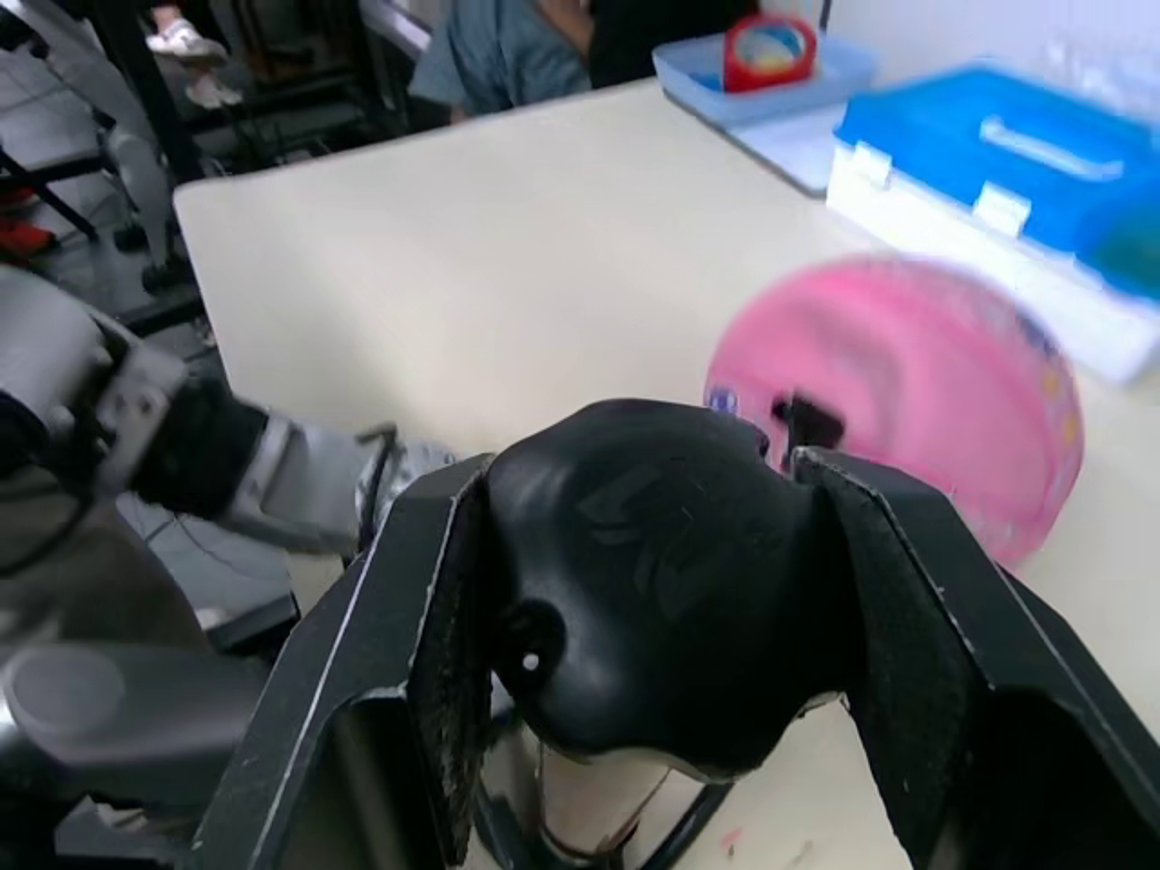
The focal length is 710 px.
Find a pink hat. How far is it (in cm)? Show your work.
Location: (936, 381)
Edges: (742, 314), (1080, 459)
Size in pixels = √((1080 - 742)² + (459 - 314)²) = 368 px
True size ≈ 15.9 cm
Distance = focal length × true size / size in pixels = 710 × 15.9 / 368 = 30.7 cm
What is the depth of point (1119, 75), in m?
0.573
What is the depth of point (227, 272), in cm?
61.2
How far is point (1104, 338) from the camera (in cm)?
47.3
